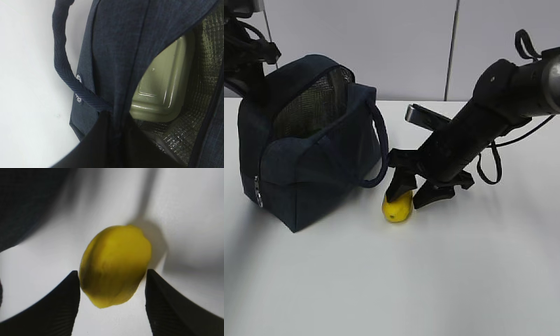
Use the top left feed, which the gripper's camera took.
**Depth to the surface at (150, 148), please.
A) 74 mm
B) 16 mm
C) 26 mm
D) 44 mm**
A

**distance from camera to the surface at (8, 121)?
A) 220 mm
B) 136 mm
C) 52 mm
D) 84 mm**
A

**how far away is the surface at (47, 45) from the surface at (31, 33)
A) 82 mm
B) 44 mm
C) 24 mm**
C

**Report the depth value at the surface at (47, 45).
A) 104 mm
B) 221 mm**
B

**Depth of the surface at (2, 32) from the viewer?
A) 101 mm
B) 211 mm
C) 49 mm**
B

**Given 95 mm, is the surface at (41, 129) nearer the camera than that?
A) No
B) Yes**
A

